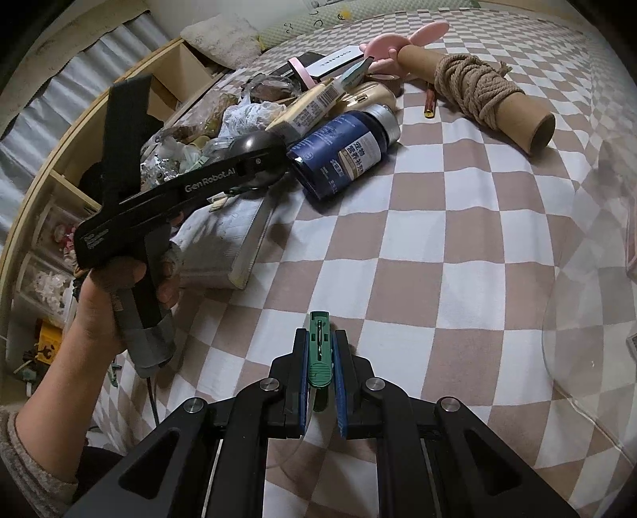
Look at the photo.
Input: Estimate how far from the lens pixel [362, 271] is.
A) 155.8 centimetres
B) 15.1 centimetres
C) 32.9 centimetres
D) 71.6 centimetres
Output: B
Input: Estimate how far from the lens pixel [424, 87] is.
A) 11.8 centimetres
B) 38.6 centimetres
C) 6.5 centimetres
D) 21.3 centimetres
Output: D
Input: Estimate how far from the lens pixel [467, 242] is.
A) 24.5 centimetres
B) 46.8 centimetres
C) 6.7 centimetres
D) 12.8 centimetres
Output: D
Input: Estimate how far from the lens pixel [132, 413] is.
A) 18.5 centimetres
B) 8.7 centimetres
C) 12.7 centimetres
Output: A
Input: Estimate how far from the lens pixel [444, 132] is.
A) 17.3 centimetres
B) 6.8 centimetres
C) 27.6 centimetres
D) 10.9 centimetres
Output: A
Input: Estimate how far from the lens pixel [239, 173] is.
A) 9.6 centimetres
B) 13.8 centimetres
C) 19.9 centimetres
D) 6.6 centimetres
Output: B
